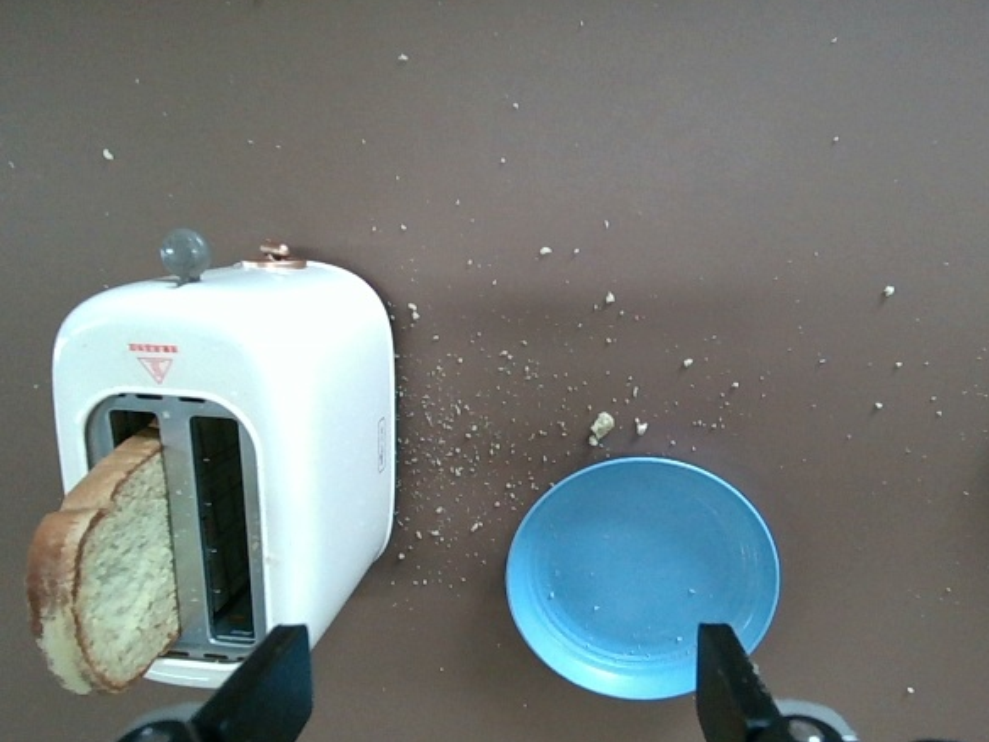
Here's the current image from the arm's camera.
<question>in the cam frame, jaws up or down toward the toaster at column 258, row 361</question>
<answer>Up</answer>
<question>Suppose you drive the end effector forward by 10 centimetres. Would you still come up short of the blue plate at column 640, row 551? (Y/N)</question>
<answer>Y</answer>
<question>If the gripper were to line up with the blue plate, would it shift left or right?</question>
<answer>Right</answer>
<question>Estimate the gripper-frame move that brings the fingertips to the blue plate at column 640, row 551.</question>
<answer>Right by 8.0 centimetres / down by 8.7 centimetres / forward by 32.1 centimetres</answer>
